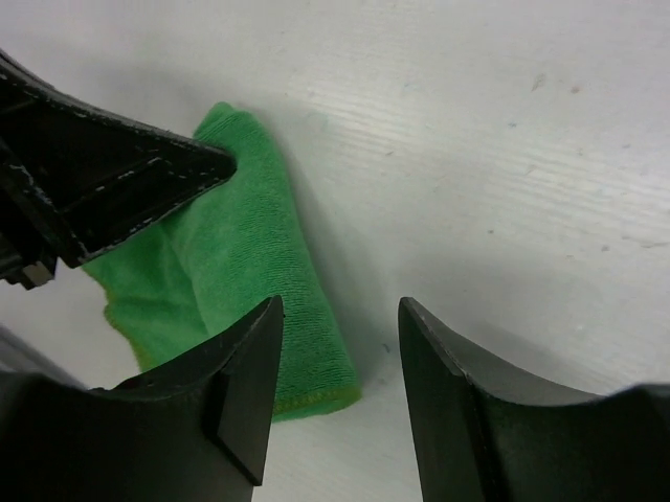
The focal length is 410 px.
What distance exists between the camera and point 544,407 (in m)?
0.043

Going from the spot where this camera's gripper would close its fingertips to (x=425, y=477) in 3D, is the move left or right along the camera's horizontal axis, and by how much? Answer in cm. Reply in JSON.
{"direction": "right", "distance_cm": 2.2}

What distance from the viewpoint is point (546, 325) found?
180mm

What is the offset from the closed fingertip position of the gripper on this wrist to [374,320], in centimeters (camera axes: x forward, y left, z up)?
(6.2, -1.7, -1.4)

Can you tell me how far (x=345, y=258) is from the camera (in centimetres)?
21.6

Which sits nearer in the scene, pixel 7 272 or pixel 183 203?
pixel 7 272

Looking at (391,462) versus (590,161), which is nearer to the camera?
(590,161)

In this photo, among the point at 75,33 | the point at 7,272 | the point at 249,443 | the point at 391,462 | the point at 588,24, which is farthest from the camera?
the point at 75,33

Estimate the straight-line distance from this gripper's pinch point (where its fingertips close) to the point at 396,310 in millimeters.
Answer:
65

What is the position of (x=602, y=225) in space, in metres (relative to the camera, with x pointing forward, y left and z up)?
(0.171, -0.109, 0.013)

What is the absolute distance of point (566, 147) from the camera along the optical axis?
6.88 inches

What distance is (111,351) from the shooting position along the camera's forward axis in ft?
0.946

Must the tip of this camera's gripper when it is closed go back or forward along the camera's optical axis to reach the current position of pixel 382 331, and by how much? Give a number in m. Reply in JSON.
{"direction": "forward", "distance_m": 0.061}

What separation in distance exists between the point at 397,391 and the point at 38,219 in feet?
0.571

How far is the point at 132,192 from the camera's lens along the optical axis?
0.601ft

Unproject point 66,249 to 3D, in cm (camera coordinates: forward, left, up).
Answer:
(16.5, 11.2, 0.3)

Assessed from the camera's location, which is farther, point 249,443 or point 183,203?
point 183,203

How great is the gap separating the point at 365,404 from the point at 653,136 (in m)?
0.176

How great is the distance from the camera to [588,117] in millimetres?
171

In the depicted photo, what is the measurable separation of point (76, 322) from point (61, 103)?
0.204 metres

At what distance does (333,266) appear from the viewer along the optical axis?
22.0cm

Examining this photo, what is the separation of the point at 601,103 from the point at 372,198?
0.107 meters

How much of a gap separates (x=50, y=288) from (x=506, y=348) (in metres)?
0.325

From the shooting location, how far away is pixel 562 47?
17.4 cm

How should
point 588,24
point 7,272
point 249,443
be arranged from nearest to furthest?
point 249,443 → point 7,272 → point 588,24

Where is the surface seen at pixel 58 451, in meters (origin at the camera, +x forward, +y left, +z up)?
(0.038, 0.027, -0.018)

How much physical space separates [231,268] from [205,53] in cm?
14.6
